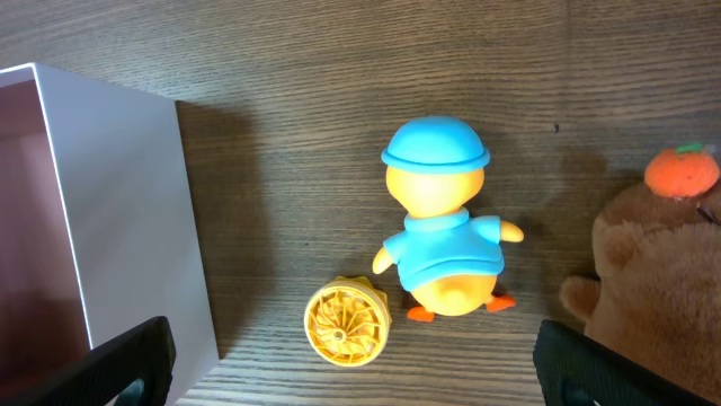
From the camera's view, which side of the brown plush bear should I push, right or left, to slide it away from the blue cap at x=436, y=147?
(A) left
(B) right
A
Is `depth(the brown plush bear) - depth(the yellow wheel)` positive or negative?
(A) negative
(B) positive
A
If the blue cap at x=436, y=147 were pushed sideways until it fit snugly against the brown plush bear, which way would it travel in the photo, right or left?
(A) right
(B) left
A
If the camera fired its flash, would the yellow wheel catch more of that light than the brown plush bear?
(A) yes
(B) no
B
